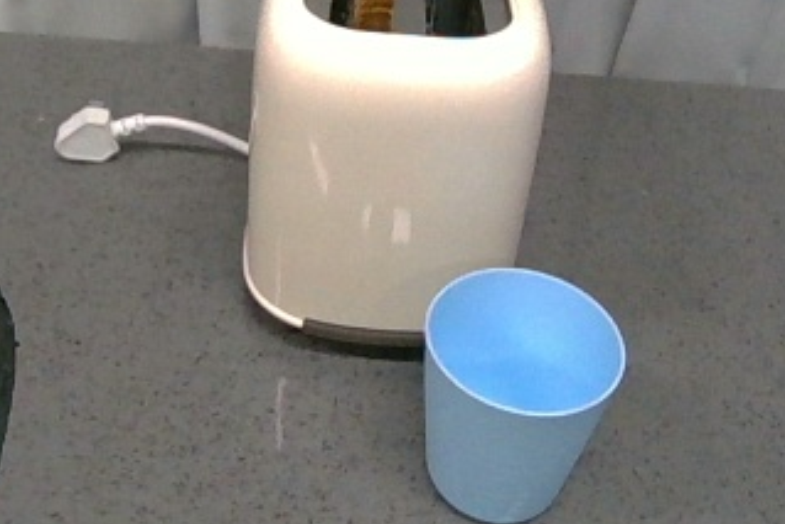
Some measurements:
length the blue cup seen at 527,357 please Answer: 100 mm
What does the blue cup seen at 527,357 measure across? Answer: 70 mm
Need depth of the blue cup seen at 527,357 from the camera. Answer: 427 mm
